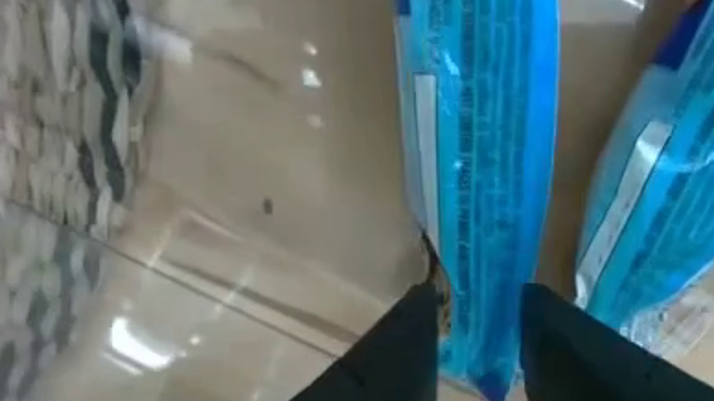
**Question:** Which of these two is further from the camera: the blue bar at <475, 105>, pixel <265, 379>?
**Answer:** Pixel <265, 379>

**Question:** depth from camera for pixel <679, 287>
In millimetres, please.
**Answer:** About 119 mm

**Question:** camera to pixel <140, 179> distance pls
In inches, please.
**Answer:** About 6.0 in

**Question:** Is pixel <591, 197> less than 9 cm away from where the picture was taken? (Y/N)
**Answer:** N

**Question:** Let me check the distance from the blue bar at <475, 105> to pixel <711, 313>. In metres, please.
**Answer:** About 0.103 m

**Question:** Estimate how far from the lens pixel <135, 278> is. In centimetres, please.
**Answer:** About 16.2 cm

